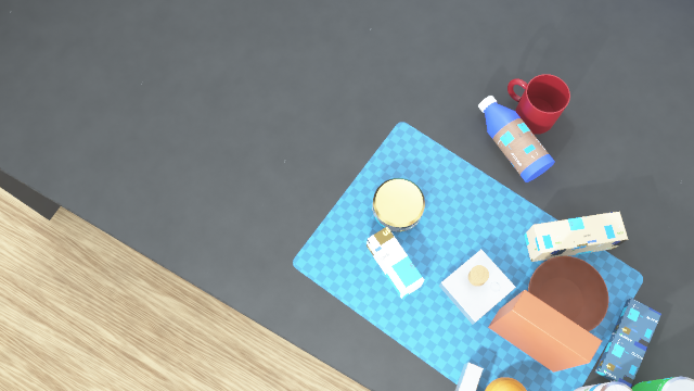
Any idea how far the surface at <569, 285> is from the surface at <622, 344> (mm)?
117
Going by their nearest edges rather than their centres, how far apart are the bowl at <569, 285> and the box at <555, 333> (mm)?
9
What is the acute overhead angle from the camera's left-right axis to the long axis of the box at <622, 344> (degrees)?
60
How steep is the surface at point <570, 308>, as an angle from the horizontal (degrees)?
0
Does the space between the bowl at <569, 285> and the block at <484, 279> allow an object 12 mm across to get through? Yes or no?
Yes
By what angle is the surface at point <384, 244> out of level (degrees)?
0
